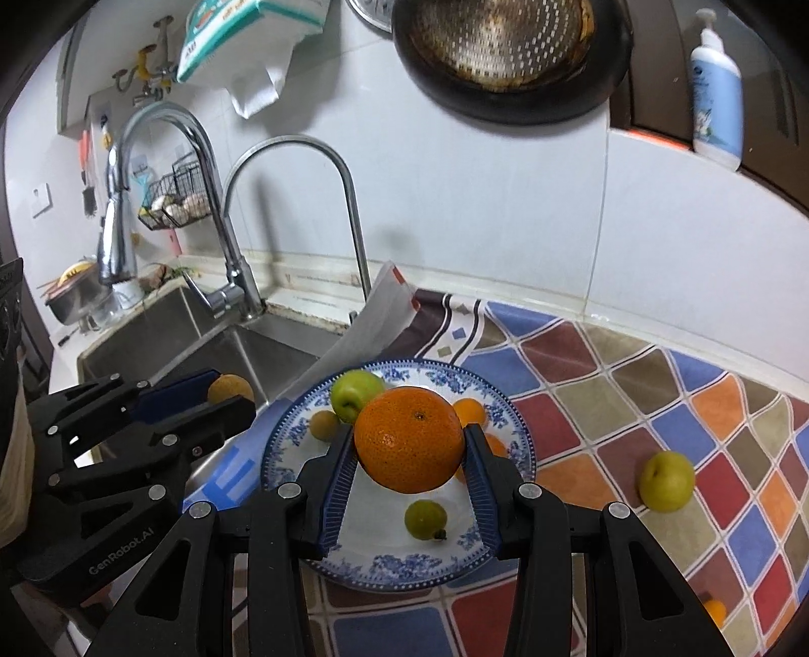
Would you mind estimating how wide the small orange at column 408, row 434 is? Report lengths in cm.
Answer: about 3.9 centimeters
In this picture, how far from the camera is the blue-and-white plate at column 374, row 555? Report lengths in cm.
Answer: about 17.2 centimeters
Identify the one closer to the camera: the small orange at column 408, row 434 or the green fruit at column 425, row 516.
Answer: the small orange
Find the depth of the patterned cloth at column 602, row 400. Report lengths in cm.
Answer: about 26.5 centimeters
